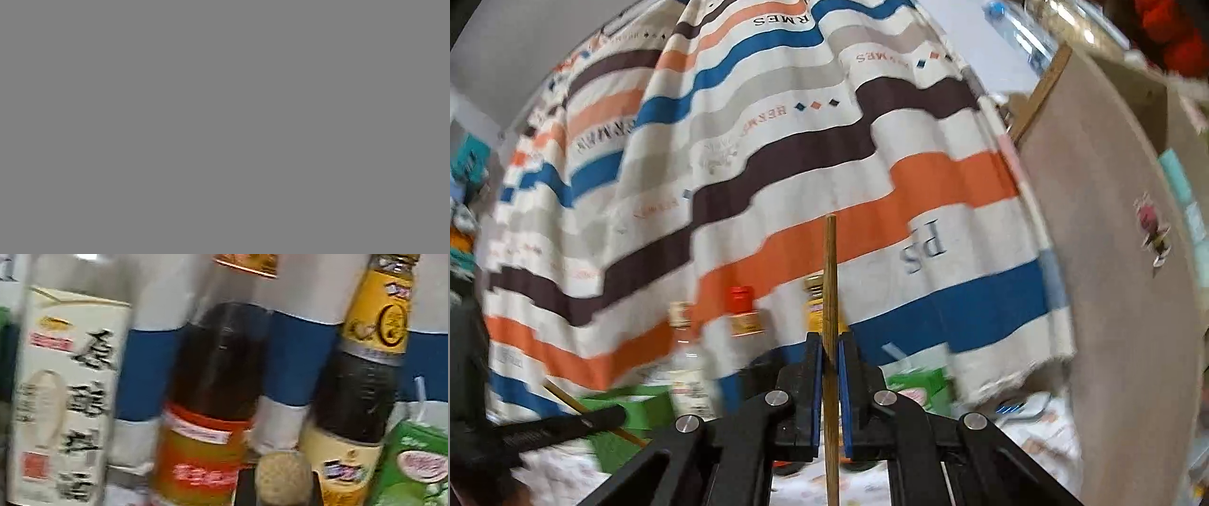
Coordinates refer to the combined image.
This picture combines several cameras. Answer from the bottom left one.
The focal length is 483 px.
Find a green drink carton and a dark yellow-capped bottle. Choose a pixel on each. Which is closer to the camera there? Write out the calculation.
Green drink carton: pixel (420, 480), depth ≈ 37.9 cm
Dark yellow-capped bottle: pixel (369, 368), depth ≈ 32.9 cm
Compare the depths: 32.9 < 37.9
Closer to the camera: dark yellow-capped bottle
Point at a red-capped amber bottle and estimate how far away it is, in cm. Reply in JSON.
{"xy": [220, 384], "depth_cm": 30.2}
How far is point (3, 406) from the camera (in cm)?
26.2
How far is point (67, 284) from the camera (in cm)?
24.7
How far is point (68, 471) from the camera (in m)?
0.272
